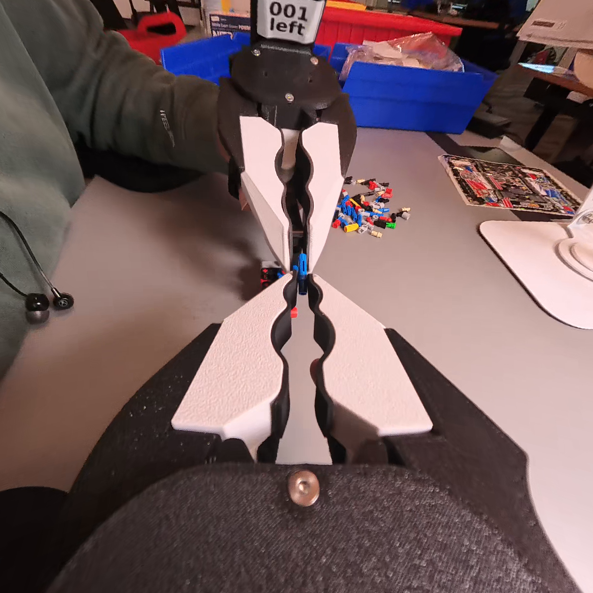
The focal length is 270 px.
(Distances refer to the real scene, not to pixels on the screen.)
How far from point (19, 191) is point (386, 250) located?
31.9 cm

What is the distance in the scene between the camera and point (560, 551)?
0.14 metres

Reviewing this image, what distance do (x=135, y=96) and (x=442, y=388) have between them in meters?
0.40

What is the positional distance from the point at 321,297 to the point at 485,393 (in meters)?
0.17

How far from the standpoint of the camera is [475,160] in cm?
47.9

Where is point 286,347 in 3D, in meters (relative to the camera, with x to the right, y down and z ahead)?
(-0.007, 0.040, 0.208)

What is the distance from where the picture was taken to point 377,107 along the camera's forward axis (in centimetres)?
52.4

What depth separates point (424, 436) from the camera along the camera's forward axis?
61mm

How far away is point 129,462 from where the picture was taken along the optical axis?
2.27 inches

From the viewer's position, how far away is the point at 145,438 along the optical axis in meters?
0.06

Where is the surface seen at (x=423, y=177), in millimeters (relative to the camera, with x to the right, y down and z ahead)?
(205, -189, 421)

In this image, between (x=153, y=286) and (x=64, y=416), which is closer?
(x=64, y=416)

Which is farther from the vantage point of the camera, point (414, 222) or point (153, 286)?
point (414, 222)

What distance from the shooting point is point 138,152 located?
33.8 cm

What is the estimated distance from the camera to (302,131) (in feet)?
0.57

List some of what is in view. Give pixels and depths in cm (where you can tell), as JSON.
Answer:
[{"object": "printed sheet", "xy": [504, 185], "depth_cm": 42.2}, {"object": "small blue pin", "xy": [302, 280]}]

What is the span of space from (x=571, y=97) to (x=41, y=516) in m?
2.64

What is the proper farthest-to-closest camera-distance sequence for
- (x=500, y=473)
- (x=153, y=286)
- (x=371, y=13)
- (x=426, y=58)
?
(x=371, y=13) → (x=426, y=58) → (x=153, y=286) → (x=500, y=473)
